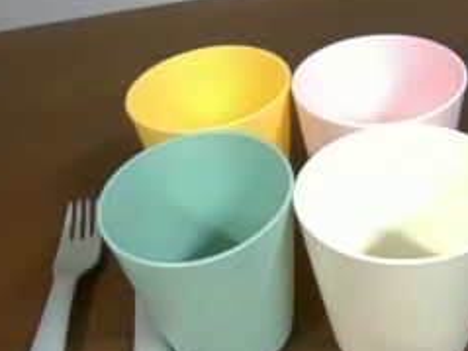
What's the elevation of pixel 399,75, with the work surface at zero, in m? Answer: 0.067 m
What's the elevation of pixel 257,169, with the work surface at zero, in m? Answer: 0.072 m
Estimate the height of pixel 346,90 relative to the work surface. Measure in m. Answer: 0.063 m
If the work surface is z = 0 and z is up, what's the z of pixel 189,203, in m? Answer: 0.056 m
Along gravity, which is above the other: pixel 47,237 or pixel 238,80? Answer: pixel 238,80
